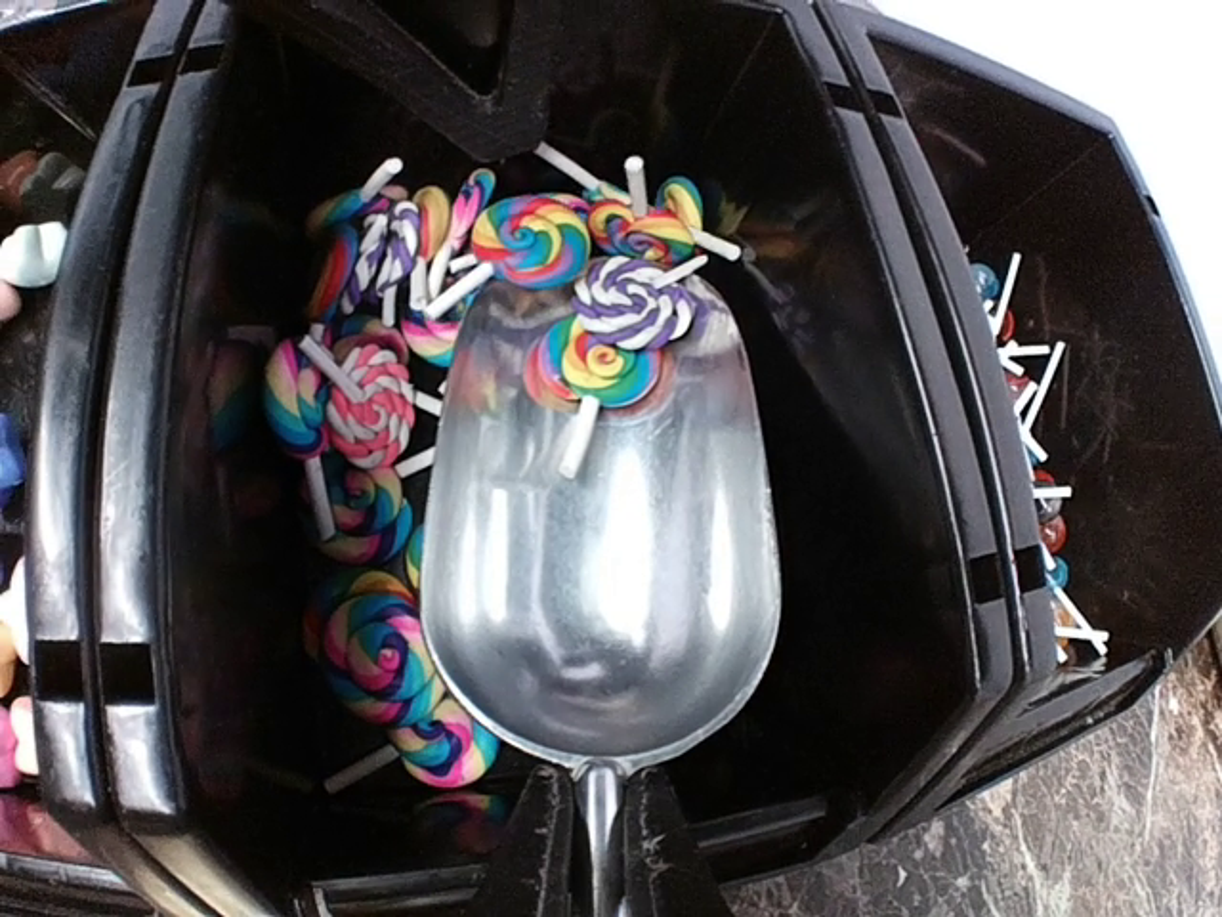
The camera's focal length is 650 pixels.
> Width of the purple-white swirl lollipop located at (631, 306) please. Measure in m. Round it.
Approximately 0.03 metres.
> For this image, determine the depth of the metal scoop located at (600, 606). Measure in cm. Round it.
Approximately 11 centimetres.
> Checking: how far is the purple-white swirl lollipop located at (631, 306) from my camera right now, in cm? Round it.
Approximately 14 centimetres.
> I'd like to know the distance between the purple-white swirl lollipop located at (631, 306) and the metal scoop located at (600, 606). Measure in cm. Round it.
Approximately 6 centimetres.
